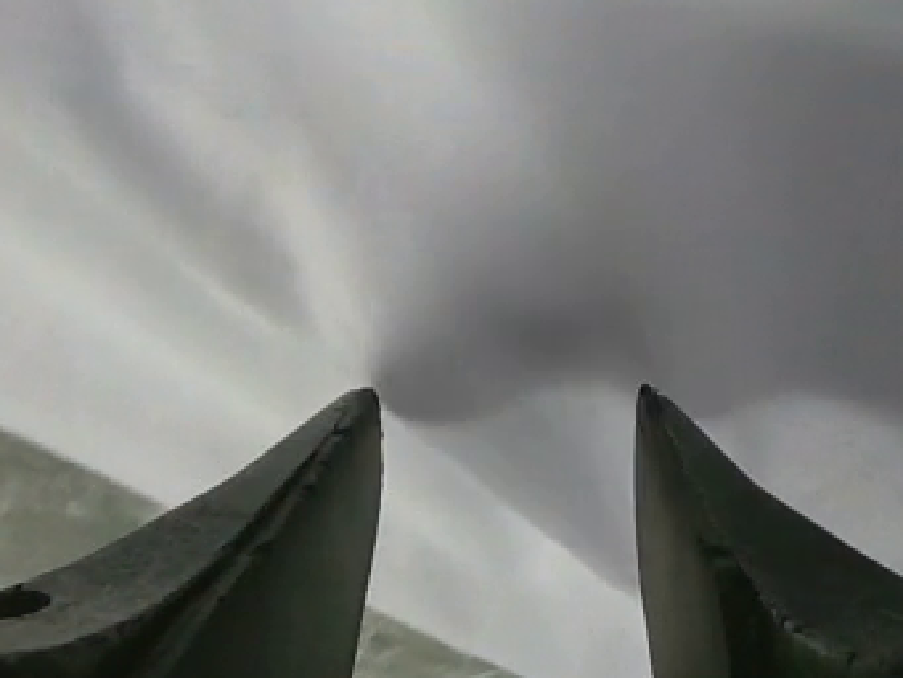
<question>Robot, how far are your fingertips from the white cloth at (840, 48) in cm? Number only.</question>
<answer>7</answer>
